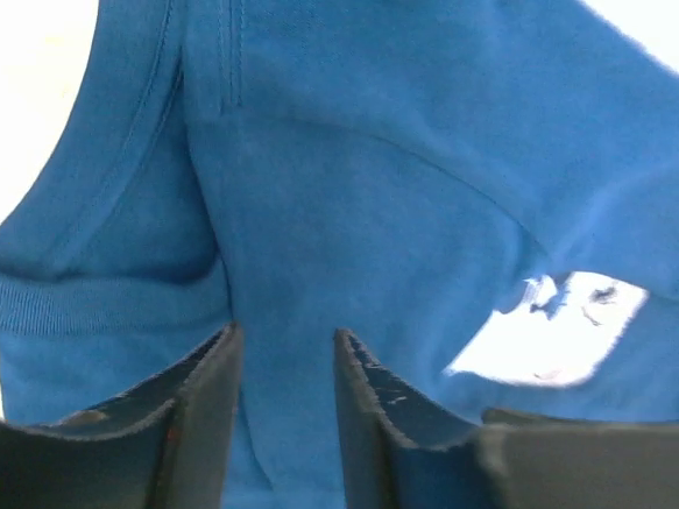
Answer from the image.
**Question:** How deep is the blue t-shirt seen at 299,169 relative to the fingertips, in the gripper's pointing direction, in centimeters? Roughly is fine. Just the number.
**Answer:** 6

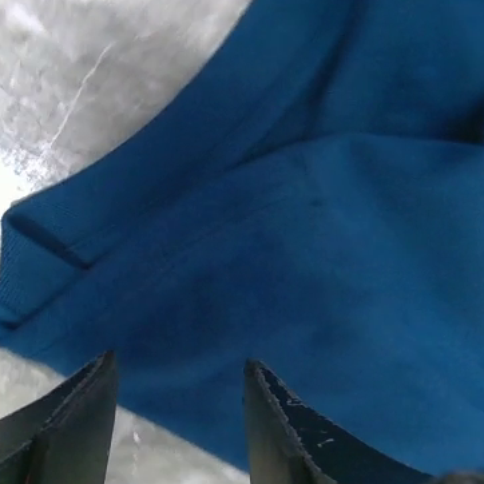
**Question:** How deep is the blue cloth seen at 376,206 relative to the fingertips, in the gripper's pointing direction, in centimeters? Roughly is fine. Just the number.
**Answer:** 4

